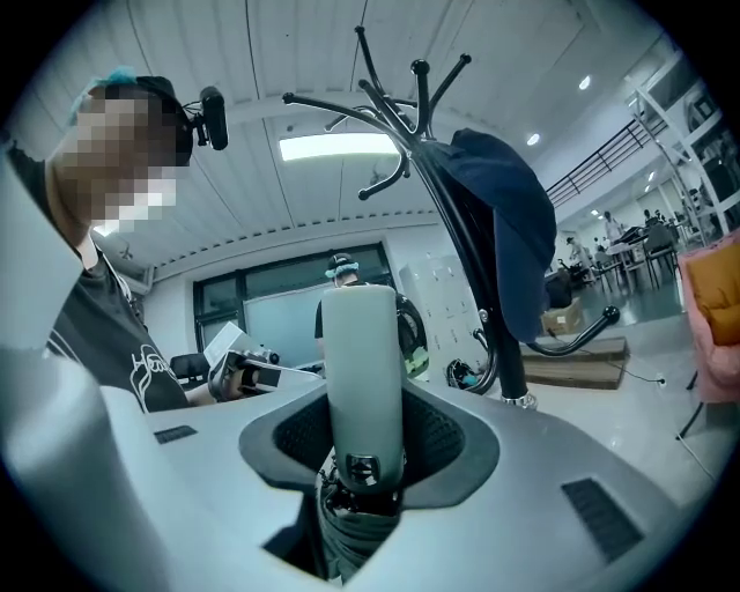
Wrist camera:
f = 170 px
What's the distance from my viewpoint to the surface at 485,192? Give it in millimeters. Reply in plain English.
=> The distance between the lens and the surface at 485,192 is 125 millimeters.
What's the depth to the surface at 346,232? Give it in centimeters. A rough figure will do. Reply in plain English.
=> From the viewpoint of this photo, the surface at 346,232 is 268 centimeters away.
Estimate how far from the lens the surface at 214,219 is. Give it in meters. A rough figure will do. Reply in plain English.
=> The camera is separated from the surface at 214,219 by 1.68 meters.
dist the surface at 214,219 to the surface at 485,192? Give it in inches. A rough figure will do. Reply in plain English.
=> The straight-line distance between the surface at 214,219 and the surface at 485,192 is 107 inches.
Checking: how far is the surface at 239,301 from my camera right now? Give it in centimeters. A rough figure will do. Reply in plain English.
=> The surface at 239,301 sits 252 centimeters from the camera.
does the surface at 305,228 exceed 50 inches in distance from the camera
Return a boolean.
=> True
